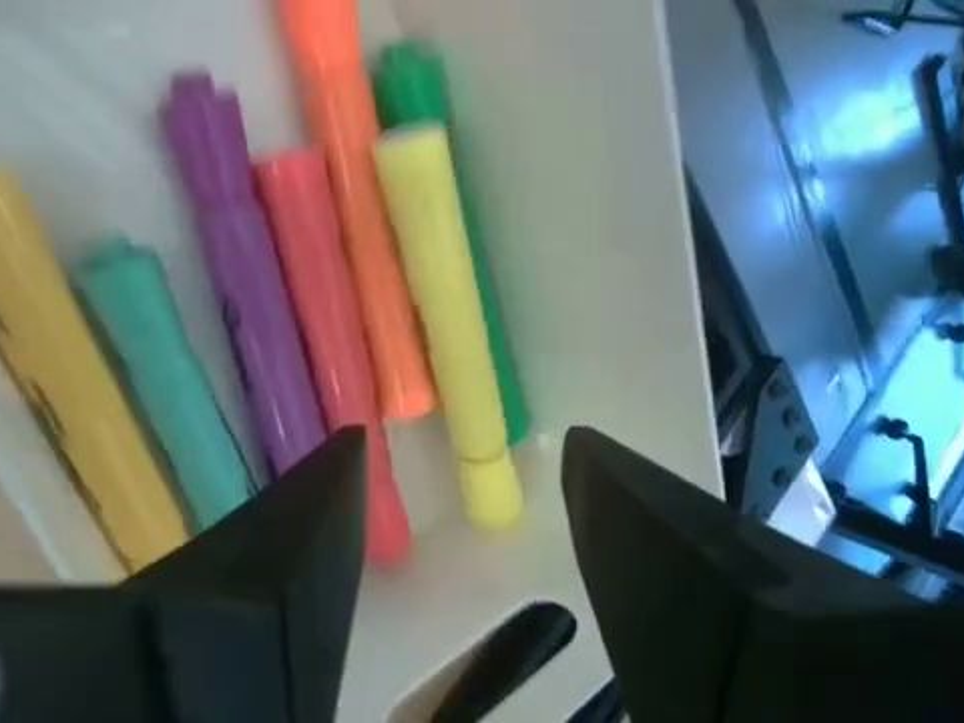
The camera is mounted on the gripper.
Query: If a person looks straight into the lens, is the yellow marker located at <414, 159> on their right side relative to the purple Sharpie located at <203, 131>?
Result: No
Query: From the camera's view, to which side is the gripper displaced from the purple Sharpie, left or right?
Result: Right
